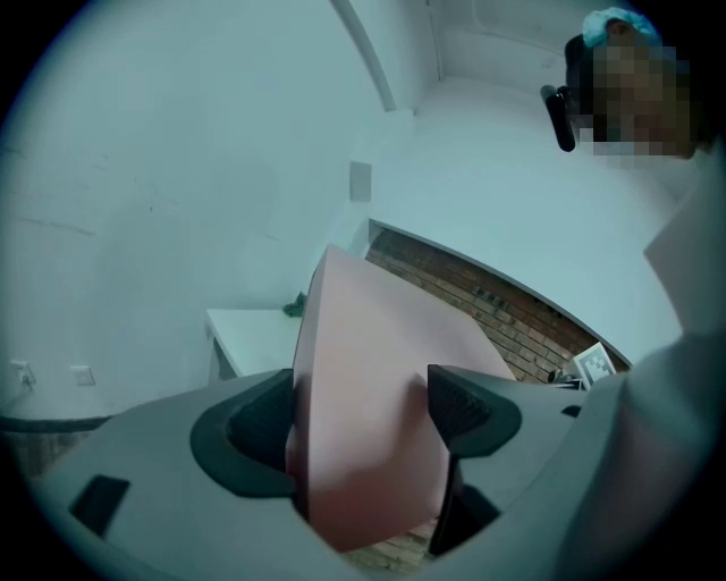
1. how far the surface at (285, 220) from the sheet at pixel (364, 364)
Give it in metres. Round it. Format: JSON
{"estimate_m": 0.80}
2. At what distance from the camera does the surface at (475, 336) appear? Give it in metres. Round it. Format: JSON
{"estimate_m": 0.16}
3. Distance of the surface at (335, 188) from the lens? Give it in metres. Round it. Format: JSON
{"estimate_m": 0.86}
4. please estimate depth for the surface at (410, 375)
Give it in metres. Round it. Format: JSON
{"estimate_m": 0.09}
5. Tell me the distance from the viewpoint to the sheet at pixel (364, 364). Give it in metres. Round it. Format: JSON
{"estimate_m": 0.09}
